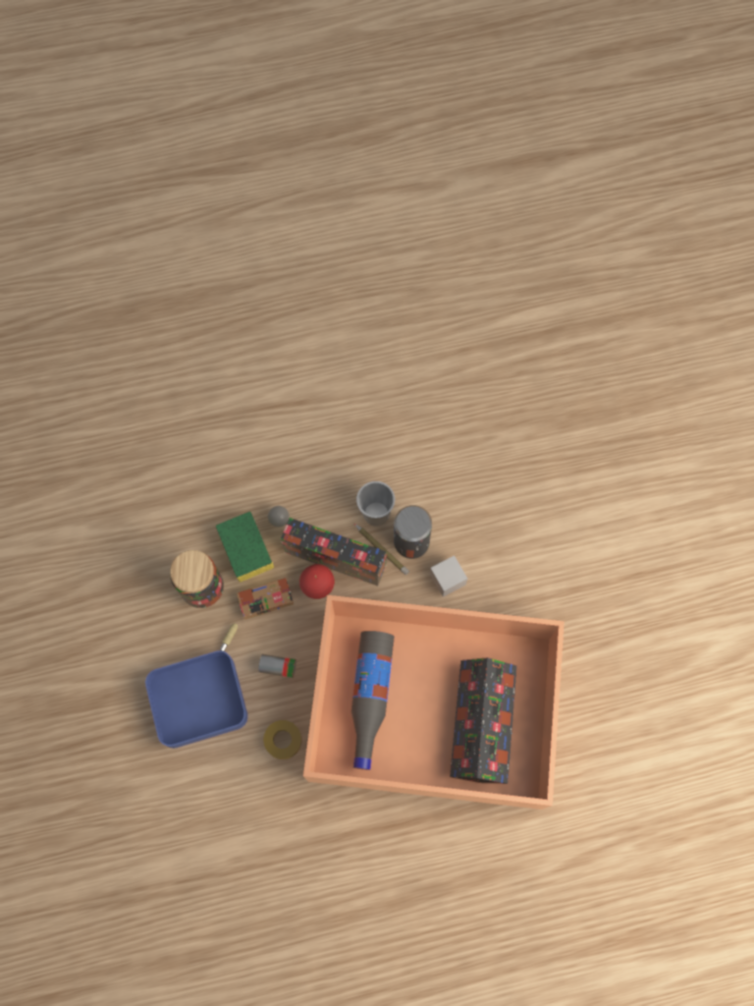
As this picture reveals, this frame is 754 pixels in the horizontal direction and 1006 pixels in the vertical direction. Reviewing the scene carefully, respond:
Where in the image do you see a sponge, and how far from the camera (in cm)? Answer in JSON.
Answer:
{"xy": [244, 546], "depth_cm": 198.4}

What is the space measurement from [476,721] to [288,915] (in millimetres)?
445

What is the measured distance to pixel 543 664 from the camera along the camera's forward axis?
195.0 cm

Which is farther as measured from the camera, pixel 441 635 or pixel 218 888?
pixel 441 635

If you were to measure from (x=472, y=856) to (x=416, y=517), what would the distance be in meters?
0.58

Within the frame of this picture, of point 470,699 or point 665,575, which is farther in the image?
point 665,575

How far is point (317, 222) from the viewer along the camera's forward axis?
7.345 feet

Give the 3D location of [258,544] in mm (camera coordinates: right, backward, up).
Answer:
(-212, -1985, -75)

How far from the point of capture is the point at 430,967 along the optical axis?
1.80 meters

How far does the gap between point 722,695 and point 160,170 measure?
1.50 m

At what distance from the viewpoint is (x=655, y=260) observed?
7.234 feet

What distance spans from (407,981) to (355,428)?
969mm

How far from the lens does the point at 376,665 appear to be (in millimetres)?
1892

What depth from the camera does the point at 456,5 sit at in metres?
2.41

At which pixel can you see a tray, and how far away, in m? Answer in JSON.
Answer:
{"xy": [196, 699], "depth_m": 1.936}

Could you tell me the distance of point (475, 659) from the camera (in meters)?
1.88

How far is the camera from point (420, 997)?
1785 millimetres

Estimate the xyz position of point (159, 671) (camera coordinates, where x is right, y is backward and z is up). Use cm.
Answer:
(-38.0, -193.4, -29.4)

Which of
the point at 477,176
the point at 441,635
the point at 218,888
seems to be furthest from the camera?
the point at 477,176
